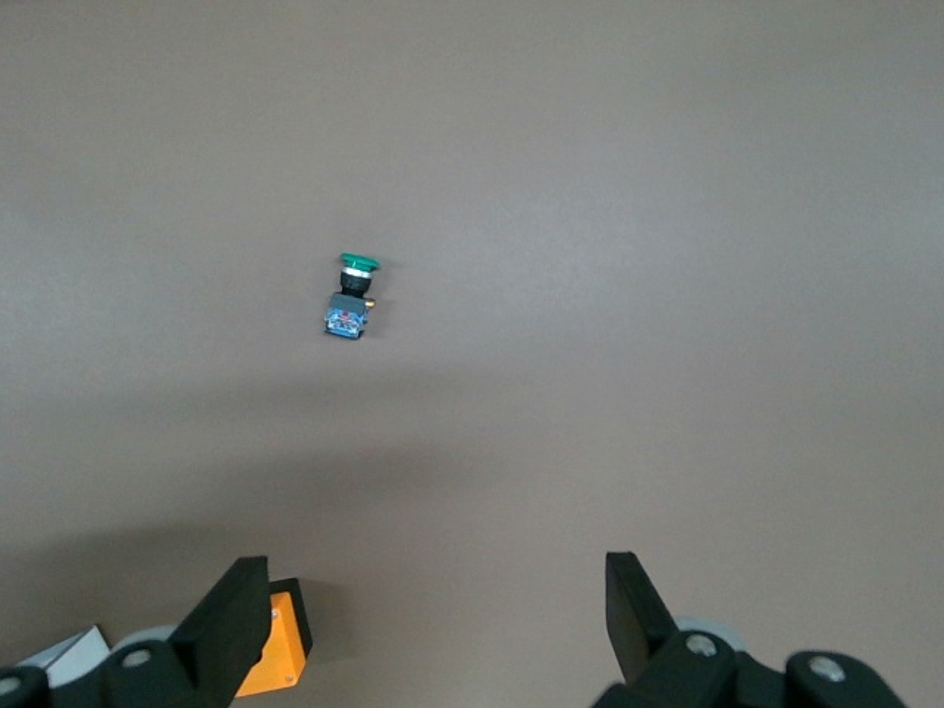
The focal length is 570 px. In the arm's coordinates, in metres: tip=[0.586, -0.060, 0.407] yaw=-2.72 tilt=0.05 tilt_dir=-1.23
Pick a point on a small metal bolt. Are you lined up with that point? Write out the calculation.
Small metal bolt: pixel (823, 667)
Where the gripper would land: (459, 390)
Offset right in the image ≈ 0.068 m
Offset up in the image ≈ 0.011 m (measured in the arm's xy plane; from this camera angle, the point appears below the landing spot)
Image right, in the arm's axes = (cos(yaw), sin(yaw)) = (cos(-2.72), sin(-2.72)) = (-0.912, -0.409)
Image up, in the arm's axes = (-sin(yaw), cos(yaw)) = (0.409, -0.912)
Move = offset right · image right + offset up · image up = 0.068 · (-0.912, -0.409) + 0.011 · (0.409, -0.912) = (-0.058, -0.038) m
Goal = tip + move = (0.586, -0.060) + (-0.058, -0.038) = (0.528, -0.098) m
Distance to move = √((-0.058)² + (-0.038)²) = 0.069 m
Lined up (within 0.02 m)? 0.069 ≥ 0.02, so no
